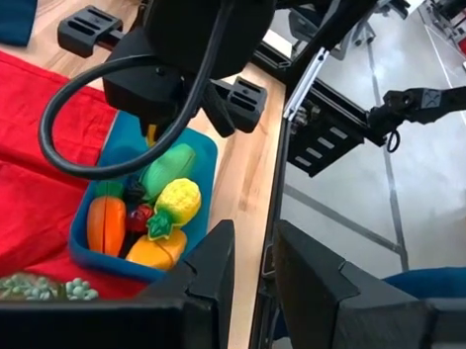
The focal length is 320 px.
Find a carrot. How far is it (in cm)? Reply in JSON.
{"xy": [107, 209], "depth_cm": 32.6}
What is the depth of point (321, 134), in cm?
77.2
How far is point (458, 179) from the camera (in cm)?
323.4
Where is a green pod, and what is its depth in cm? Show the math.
Location: (171, 167)
Edges: (145, 186), (194, 152)
Apparent size = √((194 − 145)² + (186 − 152)²) = 60 px
Real size ≈ 7.4 cm
Distance from the camera = focal length × real size / apparent size = 320 × 7.4 / 60 = 39.5 cm
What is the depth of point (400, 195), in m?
2.513
